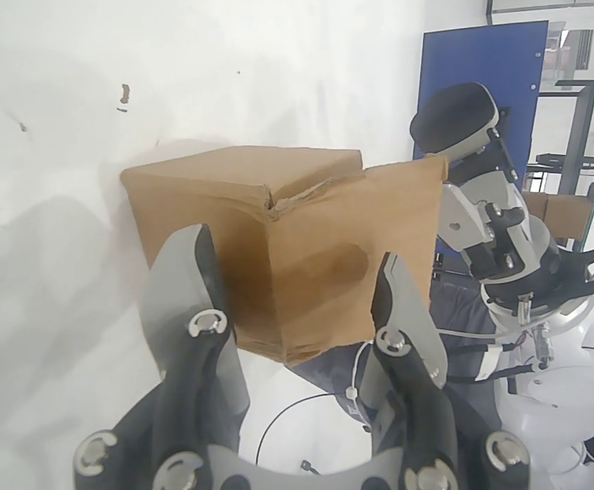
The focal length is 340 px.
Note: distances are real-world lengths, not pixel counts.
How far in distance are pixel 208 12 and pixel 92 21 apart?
69mm

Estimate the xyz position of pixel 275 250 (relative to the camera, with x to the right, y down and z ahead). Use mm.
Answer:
(-7, 2, 117)

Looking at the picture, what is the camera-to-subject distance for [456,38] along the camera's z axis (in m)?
0.562

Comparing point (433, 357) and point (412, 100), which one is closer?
point (433, 357)

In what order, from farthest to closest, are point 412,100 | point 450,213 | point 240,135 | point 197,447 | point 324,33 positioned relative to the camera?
1. point 412,100
2. point 324,33
3. point 240,135
4. point 450,213
5. point 197,447

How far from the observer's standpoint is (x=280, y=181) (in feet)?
0.392

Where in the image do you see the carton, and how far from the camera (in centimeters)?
(307,223), 12.0 centimeters

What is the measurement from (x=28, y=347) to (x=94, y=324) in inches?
1.02

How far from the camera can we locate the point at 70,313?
138 millimetres

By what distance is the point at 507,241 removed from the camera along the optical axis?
20.0cm

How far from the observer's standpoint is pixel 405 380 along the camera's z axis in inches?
3.15

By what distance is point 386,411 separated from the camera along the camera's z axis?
3.26 inches

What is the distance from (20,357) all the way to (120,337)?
0.134 ft

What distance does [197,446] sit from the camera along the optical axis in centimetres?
6.4

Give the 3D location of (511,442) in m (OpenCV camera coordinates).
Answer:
(0.048, 0.044, 0.069)

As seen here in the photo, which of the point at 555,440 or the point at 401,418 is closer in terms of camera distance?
the point at 401,418

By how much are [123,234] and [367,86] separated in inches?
12.54

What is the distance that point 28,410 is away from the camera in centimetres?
12.7
